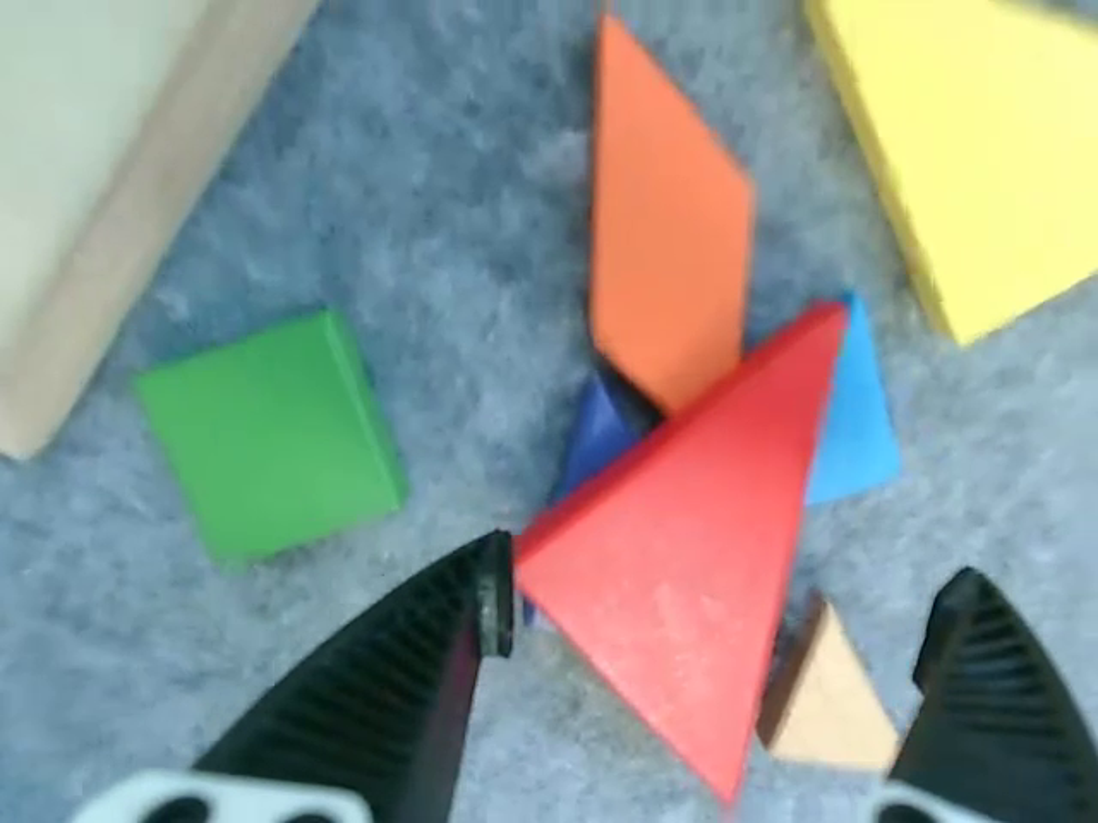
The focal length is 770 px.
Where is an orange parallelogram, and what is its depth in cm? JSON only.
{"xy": [666, 258], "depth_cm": 12.3}
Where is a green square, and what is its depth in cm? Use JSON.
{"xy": [270, 431], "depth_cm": 12.8}
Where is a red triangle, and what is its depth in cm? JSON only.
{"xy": [695, 549], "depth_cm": 13.0}
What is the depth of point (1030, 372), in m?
0.142
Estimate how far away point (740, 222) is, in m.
0.122
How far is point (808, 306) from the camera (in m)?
0.136
